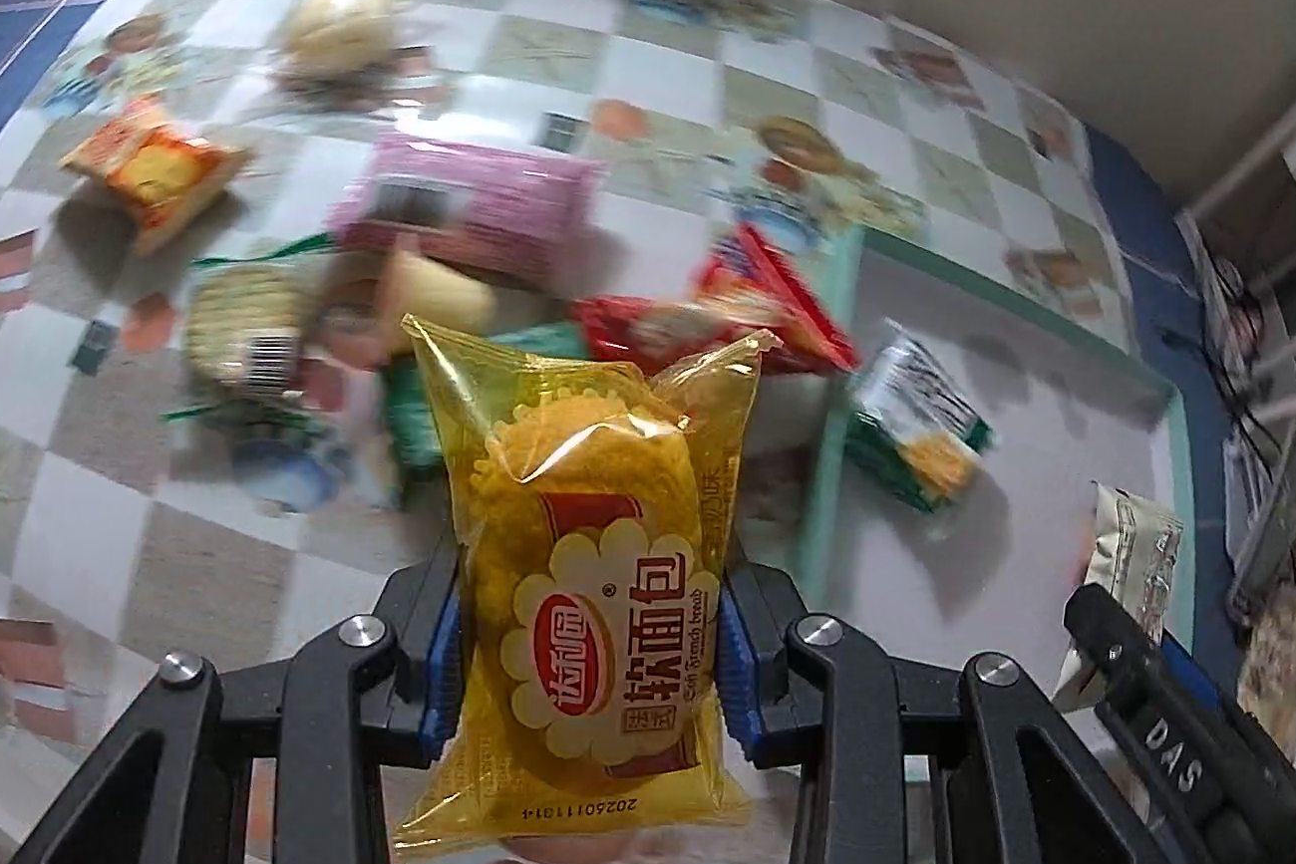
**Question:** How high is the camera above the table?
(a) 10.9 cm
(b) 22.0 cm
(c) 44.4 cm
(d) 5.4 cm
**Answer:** b

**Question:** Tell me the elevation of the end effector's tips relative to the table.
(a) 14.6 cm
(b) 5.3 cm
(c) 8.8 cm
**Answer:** c

